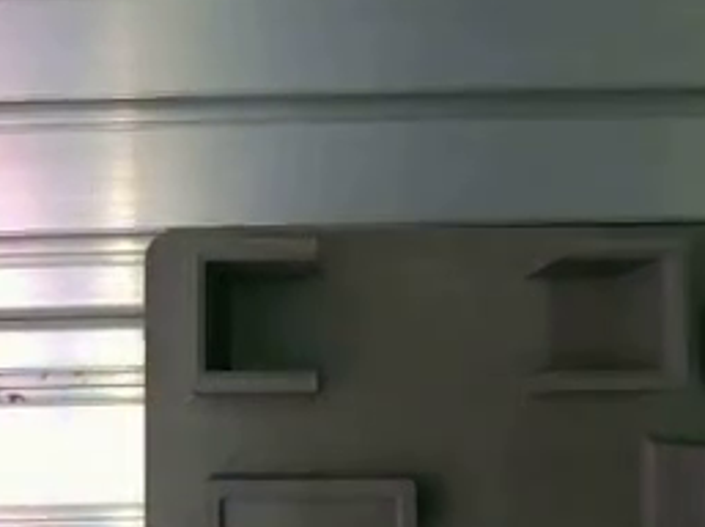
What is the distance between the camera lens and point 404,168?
0.323 m

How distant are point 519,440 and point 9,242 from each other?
0.519 ft

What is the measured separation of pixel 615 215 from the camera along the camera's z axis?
325 millimetres

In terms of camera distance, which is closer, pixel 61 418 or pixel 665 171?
pixel 61 418

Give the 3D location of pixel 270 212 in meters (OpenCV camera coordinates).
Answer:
(-0.024, -0.014, 0.318)

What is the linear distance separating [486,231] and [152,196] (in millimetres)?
97

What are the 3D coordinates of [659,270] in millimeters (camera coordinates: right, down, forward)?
(78, 2, 282)

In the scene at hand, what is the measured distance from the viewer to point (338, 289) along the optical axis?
12.28 inches

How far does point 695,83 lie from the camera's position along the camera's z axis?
0.333m

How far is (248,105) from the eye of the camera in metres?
0.323

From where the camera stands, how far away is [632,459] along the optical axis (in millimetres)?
311

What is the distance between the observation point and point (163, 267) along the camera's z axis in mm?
309

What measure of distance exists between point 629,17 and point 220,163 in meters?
0.129

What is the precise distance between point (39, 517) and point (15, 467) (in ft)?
0.053

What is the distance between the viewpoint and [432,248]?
315mm

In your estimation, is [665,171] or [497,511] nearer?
[497,511]
